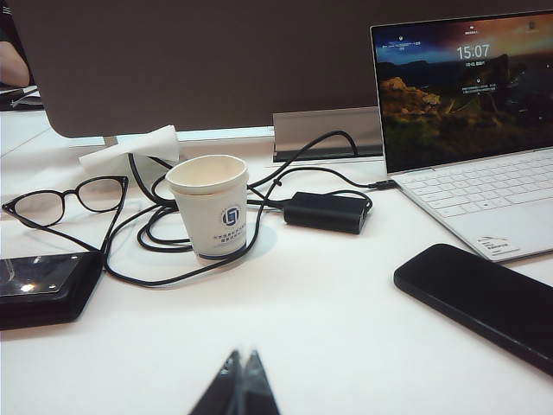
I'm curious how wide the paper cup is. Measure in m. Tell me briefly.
Around 0.064 m across.

